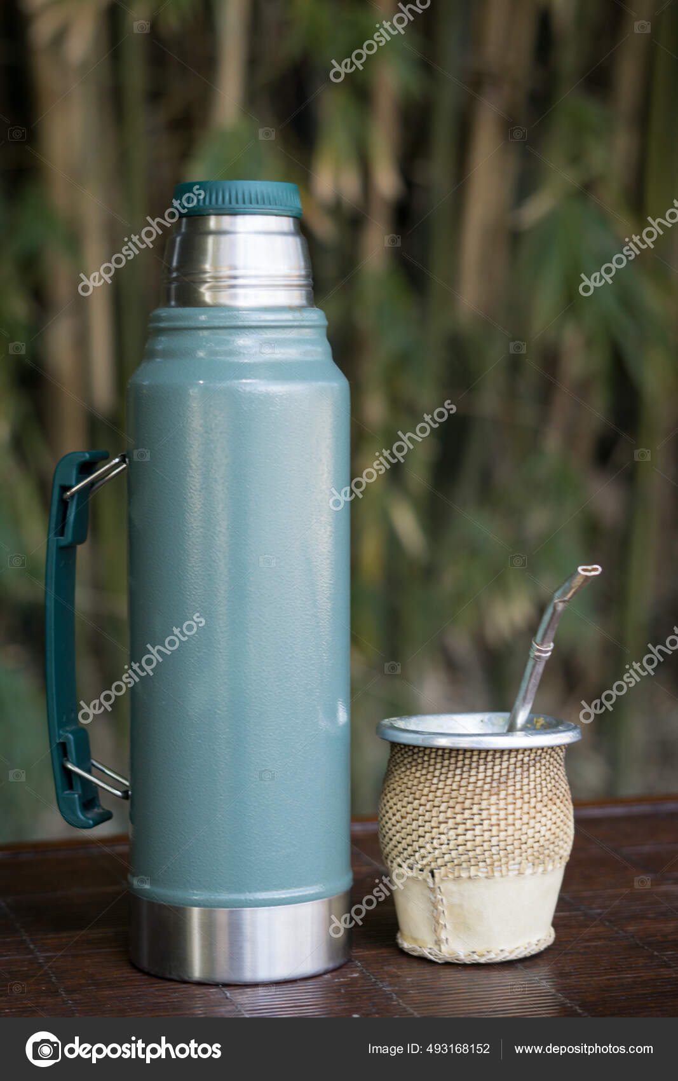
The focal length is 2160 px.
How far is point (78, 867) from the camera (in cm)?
113.8
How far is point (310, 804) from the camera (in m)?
0.965
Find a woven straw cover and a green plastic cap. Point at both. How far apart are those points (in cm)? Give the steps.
Woven straw cover: at (474, 811), depth ≈ 96.1 cm
Green plastic cap: at (237, 198), depth ≈ 94.7 cm
Difference across the image ≈ 29.0 cm
Depth difference = 96.1 - 94.7 = 1.4 cm
Straight-line distance = √(difference across the image² + depth difference²) = √(29.0² + 1.4²) = 29.0 cm
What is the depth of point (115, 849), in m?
1.160
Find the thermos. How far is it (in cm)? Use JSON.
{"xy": [223, 608], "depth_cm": 94.5}
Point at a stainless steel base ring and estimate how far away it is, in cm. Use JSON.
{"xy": [237, 940], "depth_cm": 95.2}
